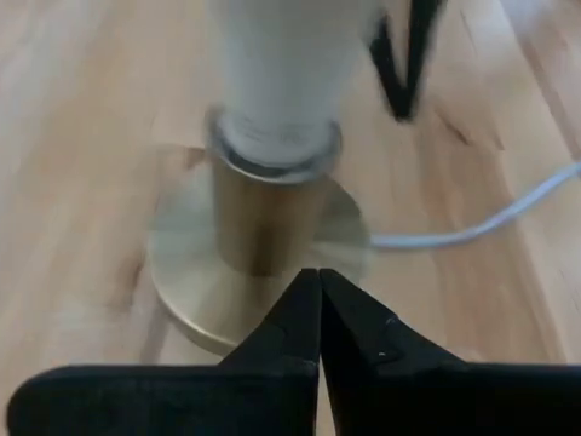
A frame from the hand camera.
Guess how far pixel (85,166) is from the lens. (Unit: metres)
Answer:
around 0.199 m
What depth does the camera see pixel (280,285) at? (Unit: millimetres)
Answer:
around 162 mm
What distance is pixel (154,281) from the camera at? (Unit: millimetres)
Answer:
around 169 mm
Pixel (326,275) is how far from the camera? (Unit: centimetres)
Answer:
around 10.1 cm
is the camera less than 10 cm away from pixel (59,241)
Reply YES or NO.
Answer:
NO
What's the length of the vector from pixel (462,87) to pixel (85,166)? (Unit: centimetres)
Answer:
around 24.5 cm
